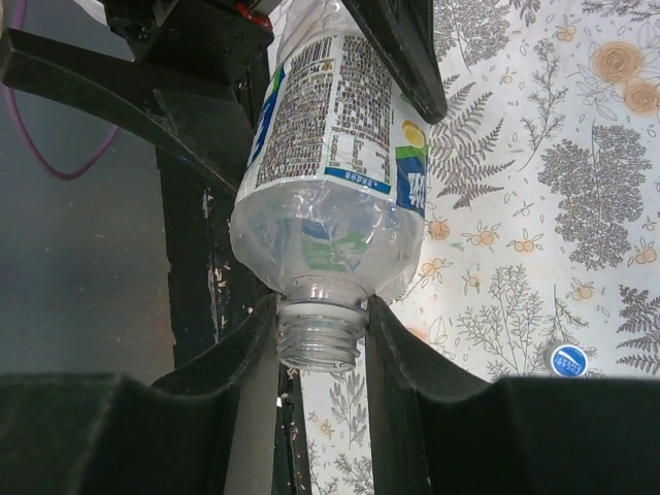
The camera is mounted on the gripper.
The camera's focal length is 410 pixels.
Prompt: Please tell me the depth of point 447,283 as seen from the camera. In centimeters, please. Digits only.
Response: 38.1

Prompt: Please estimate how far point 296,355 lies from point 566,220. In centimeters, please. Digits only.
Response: 33.2

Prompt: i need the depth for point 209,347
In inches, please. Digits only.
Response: 17.1

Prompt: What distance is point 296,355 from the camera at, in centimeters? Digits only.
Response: 12.2

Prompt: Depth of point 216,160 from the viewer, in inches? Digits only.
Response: 7.2

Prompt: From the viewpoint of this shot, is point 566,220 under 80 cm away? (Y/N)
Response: Y

